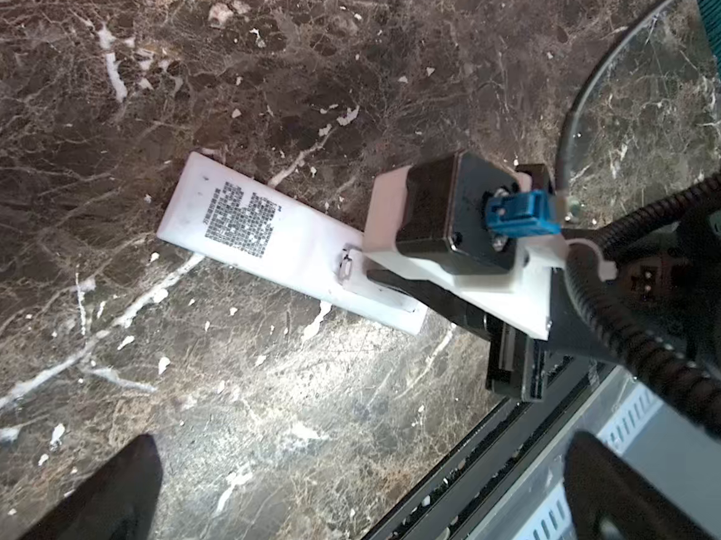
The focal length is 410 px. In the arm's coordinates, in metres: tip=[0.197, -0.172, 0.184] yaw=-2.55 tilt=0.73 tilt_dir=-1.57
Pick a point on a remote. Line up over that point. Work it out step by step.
Remote: at (267, 227)
Going straight down, the gripper lands at: (223, 344)
Gap right in the picture ≈ 0.019 m
Gap up in the picture ≈ 0.066 m
Picture right, in the arm's axes = (cos(yaw), sin(yaw)) = (cos(-2.55), sin(-2.55)) = (-0.830, -0.558)
Picture up, in the arm's axes = (-sin(yaw), cos(yaw)) = (0.558, -0.830)
Move = gap right × picture right + gap up × picture up = 0.019 × (-0.830, -0.558) + 0.066 × (0.558, -0.830) = (0.021, -0.065) m
Goal = tip + move = (0.197, -0.172) + (0.021, -0.065) = (0.218, -0.237) m
Distance to move = √(0.021² + (-0.065)²) = 0.068 m
Lined up already (within 0.02 m)? 0.068 ≥ 0.02, so no
